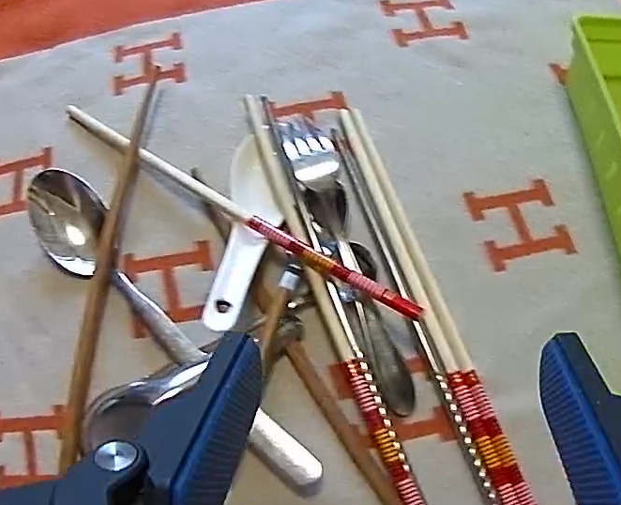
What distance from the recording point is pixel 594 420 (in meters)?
0.085

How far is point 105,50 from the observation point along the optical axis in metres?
0.342

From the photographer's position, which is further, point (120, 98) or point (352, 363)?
point (120, 98)

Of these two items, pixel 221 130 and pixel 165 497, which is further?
pixel 221 130

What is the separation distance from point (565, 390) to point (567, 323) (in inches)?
6.77

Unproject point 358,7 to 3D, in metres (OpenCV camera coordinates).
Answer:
(0.028, -0.155, 0.342)

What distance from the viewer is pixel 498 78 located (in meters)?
0.313

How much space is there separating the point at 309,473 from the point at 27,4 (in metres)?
0.375

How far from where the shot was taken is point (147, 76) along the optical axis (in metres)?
0.329

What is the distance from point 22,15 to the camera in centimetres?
36.6

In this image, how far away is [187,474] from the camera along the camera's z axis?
80 mm

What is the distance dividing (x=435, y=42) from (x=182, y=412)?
0.294m

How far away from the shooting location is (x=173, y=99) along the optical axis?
0.320 metres

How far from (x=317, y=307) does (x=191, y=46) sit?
0.184m

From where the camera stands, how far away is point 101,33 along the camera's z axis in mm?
348

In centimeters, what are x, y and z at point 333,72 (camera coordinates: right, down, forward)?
(1.2, -10.3, 32.0)

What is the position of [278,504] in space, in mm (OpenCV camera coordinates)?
(-16, 108, 231)

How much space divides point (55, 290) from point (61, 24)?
0.197 m

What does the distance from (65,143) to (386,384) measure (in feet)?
0.736

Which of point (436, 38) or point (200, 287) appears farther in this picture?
point (436, 38)

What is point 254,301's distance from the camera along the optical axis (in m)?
0.265

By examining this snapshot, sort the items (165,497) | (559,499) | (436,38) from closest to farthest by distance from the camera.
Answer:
(165,497), (559,499), (436,38)

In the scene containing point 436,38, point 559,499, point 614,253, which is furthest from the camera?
point 436,38
